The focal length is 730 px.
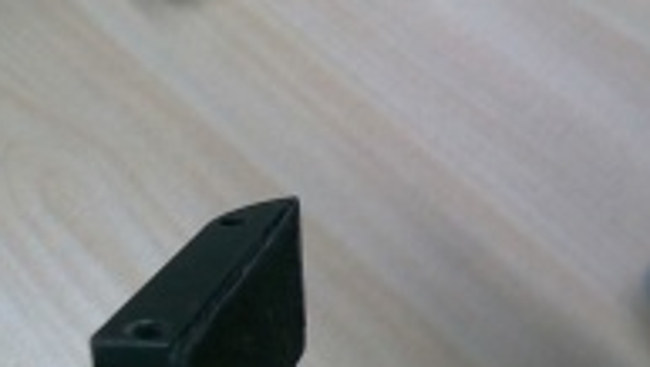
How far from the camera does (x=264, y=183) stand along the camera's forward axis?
175mm

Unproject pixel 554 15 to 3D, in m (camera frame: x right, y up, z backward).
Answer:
(0.055, 0.041, -0.169)

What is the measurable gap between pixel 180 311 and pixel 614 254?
0.341 ft

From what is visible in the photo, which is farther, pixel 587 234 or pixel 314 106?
pixel 314 106

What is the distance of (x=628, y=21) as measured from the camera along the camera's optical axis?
16.2 cm

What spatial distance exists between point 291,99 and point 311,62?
0.01 metres

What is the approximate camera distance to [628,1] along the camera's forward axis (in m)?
0.16

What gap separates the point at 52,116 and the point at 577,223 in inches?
5.16

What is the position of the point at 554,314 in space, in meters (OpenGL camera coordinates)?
(0.047, -0.027, -0.145)

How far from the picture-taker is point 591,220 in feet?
0.49

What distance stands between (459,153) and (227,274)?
94 mm

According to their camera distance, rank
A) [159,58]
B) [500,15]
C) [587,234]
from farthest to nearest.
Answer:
[159,58], [500,15], [587,234]

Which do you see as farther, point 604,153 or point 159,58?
point 159,58

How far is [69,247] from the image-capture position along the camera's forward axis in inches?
7.19

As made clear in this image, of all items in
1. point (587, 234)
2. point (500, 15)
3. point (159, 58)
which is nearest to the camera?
point (587, 234)

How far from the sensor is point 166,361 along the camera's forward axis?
67 mm

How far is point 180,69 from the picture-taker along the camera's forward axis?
19.3cm

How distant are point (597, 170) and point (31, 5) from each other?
6.06 inches

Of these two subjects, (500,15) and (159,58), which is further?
(159,58)

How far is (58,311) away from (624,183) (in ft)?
0.42

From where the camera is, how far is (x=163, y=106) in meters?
0.19

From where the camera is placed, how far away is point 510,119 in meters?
0.16

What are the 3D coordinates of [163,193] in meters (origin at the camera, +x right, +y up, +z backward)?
(-0.036, -0.002, -0.181)
